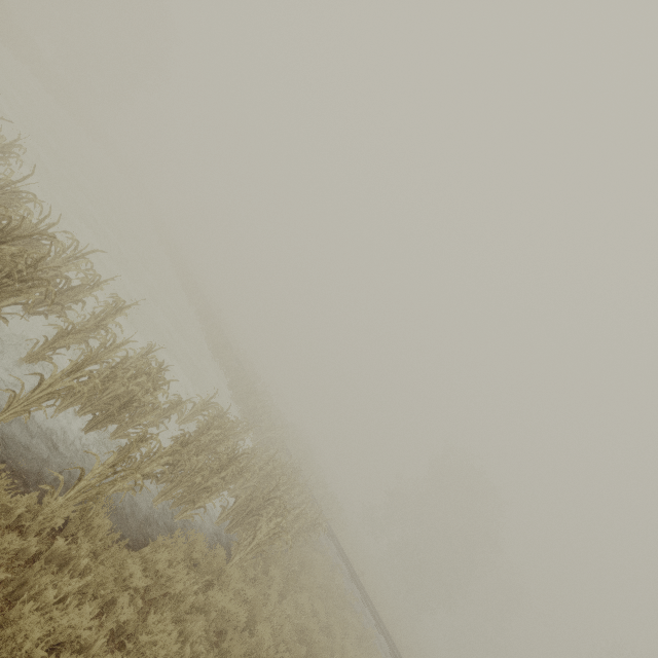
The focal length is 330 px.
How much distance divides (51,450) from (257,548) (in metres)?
5.17

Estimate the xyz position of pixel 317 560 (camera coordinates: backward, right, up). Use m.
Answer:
(-14.84, -0.53, -10.46)

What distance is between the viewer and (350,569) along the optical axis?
61.9 ft

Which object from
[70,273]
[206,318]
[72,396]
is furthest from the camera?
[206,318]

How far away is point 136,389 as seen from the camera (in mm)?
6570

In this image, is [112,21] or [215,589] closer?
[215,589]

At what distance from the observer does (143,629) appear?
4.40 meters

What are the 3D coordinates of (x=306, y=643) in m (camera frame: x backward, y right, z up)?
(-8.77, -0.59, -8.38)

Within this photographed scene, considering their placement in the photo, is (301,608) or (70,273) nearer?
(301,608)

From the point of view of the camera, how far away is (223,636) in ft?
19.7

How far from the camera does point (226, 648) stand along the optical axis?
5887 millimetres

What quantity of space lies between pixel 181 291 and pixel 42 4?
28.9 meters

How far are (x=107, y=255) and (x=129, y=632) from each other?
706 inches

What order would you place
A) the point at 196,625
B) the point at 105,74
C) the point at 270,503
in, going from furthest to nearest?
the point at 105,74 > the point at 270,503 > the point at 196,625

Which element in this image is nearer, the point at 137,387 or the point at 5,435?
the point at 5,435

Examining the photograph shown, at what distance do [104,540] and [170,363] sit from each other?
459 inches

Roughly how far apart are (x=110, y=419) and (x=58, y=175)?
18.8 m
